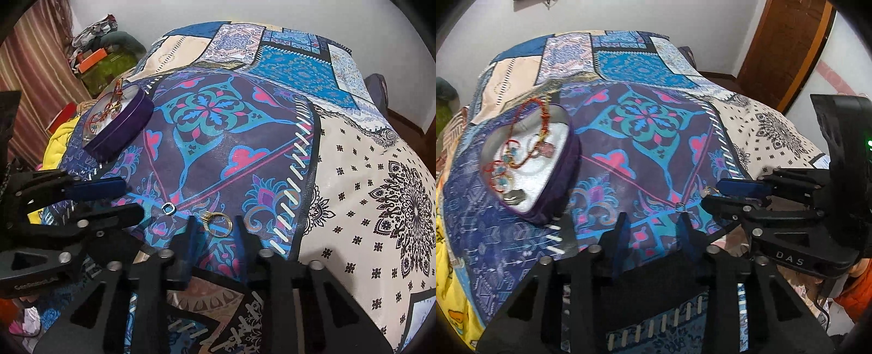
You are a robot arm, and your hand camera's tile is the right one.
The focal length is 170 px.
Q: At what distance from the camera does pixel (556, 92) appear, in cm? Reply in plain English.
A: Pixel (556, 92) has a depth from the camera of 17.2 centimetres.
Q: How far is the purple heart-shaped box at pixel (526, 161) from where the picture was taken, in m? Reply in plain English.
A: The purple heart-shaped box at pixel (526, 161) appears at a camera distance of 0.100 metres.
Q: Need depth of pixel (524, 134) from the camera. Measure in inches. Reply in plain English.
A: Seen from the camera, pixel (524, 134) lies at a depth of 4.6 inches.
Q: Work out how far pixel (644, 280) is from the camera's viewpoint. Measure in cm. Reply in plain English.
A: The z-distance from the camera to pixel (644, 280) is 10.4 centimetres.
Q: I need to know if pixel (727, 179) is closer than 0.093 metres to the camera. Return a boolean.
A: false
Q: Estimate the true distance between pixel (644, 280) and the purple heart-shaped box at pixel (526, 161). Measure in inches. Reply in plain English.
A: Straight-line distance, pixel (644, 280) to the purple heart-shaped box at pixel (526, 161): 4.9 inches.
